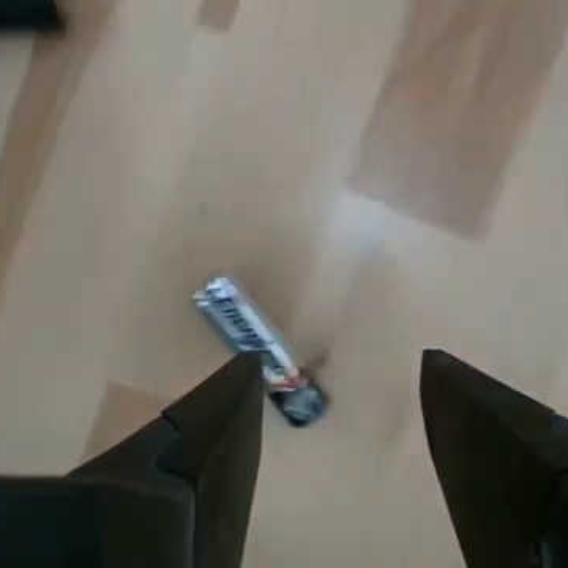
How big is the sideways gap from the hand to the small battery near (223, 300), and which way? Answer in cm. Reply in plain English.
In the left-right direction, the small battery near (223, 300) is displaced from the claw by 2.9 cm left.
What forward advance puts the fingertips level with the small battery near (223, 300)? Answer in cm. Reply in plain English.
Ignoring sideways offset, the small battery near (223, 300) is ahead of the fingertips along the tool axis by 2.9 cm.
